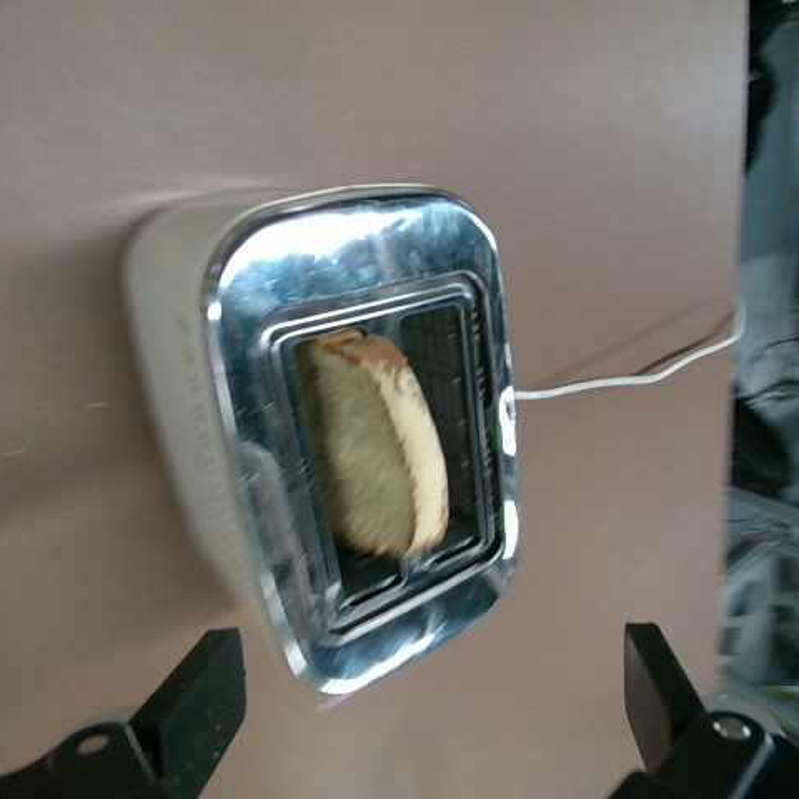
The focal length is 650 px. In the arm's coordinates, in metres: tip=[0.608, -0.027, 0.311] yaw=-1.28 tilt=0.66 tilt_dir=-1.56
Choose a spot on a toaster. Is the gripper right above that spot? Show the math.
Toaster: pixel (242, 400)
Spot straight below the gripper: (255, 473)
Gap right in the image ≈ -0.002 m
Gap up in the image ≈ 0.032 m
Image right, in the arm's axes = (cos(yaw), sin(yaw)) = (cos(-1.28), sin(-1.28)) = (0.287, -0.958)
Image up, in the arm's axes = (-sin(yaw), cos(yaw)) = (0.958, 0.287)
Move = gap right × image right + gap up × image up = -0.002 × (0.287, -0.958) + 0.032 × (0.958, 0.287) = (0.030, 0.011) m
Target = tip + move = (0.608, -0.027) + (0.030, 0.011) = (0.638, -0.016) m
Length of the move = √(0.030² + 0.011²) = 0.032 m
Lined up (within 0.02 m)? 0.032 ≥ 0.02, so no
